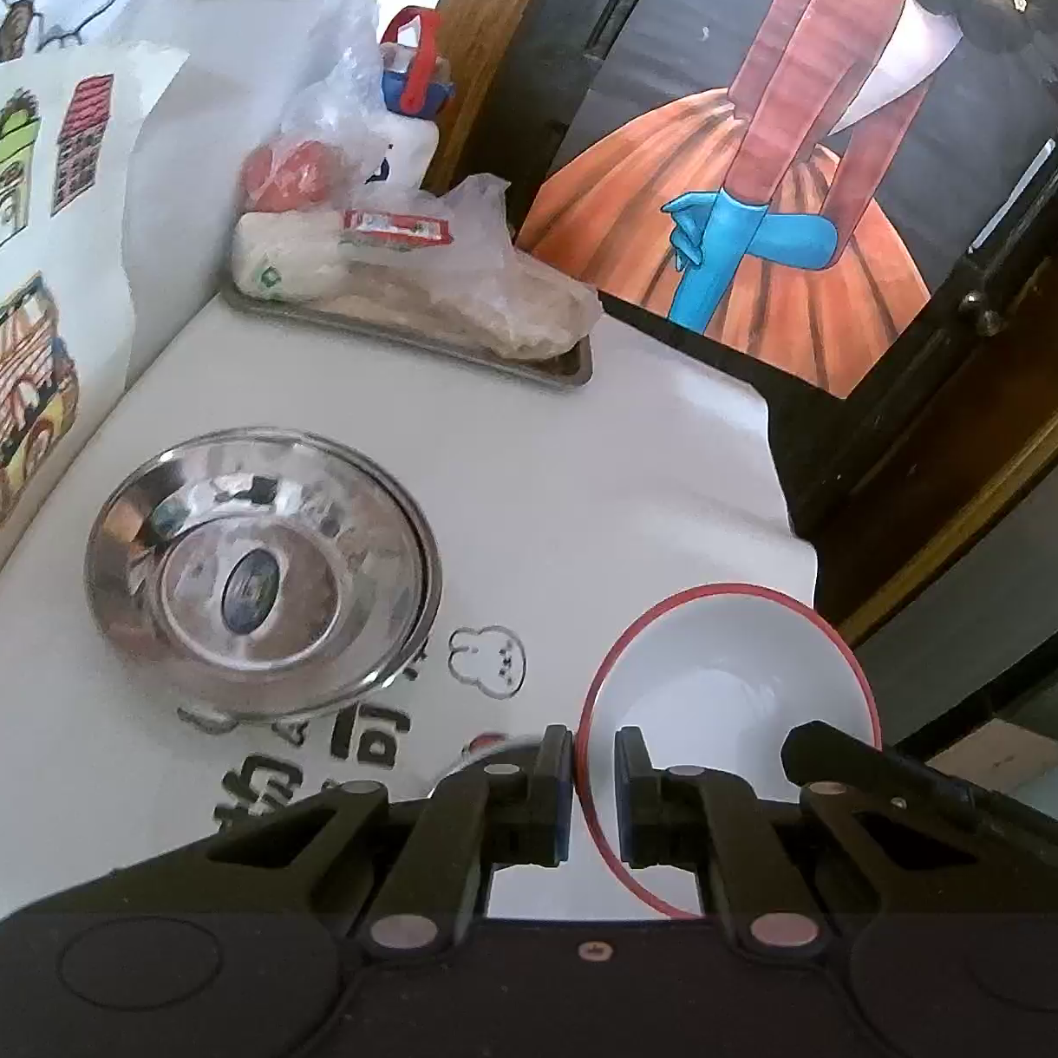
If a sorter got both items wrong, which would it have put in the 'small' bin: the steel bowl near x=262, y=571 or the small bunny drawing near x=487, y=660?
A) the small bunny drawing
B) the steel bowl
B)
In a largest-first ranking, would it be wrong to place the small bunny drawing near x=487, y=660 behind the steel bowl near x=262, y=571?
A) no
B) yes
A)
